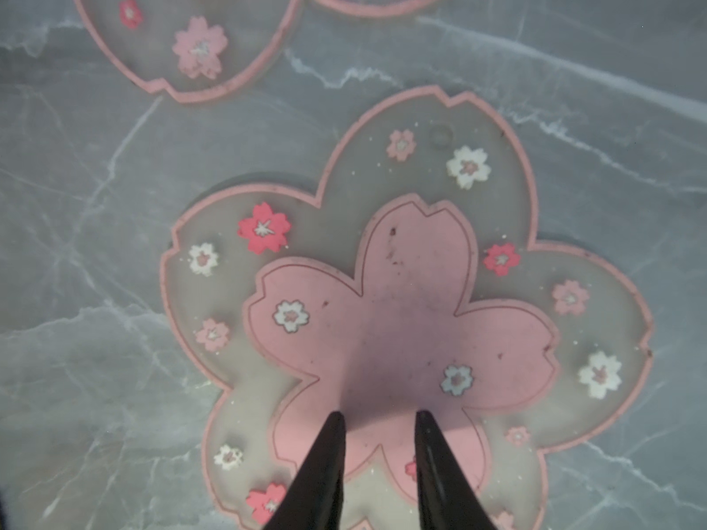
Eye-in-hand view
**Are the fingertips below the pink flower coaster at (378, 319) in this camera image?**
yes

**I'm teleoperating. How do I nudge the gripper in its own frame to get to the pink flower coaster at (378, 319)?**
0.1 cm to the left, 2.7 cm up and 1.7 cm forward

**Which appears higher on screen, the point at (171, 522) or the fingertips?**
the fingertips

